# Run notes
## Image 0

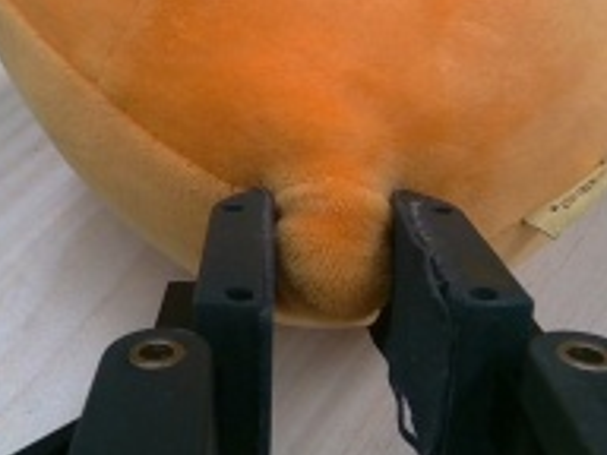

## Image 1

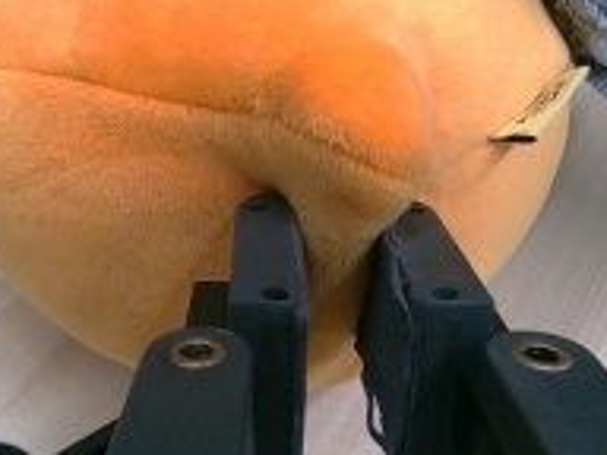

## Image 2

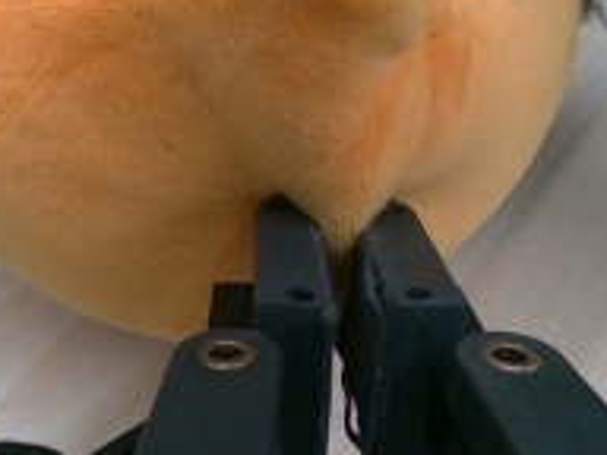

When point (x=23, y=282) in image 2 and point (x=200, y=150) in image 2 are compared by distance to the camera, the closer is point (x=200, y=150) in image 2.
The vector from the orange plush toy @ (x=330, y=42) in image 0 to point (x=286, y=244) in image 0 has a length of 28 mm.
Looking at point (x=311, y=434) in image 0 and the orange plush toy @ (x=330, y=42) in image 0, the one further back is point (x=311, y=434) in image 0.
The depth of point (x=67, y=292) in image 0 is 164 mm.
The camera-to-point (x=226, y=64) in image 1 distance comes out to 93 mm.
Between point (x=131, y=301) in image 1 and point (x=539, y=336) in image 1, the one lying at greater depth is point (x=131, y=301) in image 1.
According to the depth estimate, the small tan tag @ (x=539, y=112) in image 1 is 112 mm from the camera.
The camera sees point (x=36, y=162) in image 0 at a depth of 184 mm.
